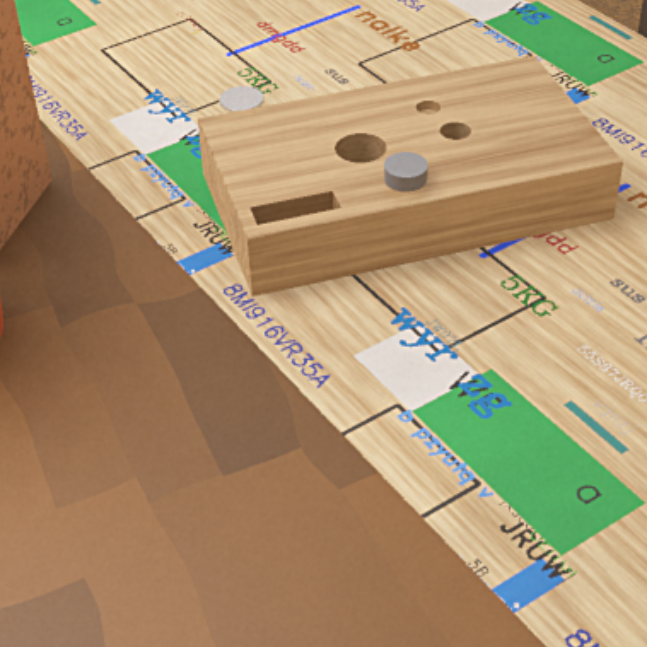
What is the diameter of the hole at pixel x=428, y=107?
about 1cm
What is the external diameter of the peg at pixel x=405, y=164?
about 2cm
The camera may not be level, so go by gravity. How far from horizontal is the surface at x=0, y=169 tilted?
about 90 deg
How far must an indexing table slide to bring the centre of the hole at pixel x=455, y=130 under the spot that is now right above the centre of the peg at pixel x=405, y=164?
about 4cm
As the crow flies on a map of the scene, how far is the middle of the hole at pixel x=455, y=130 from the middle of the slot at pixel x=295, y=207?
about 9cm
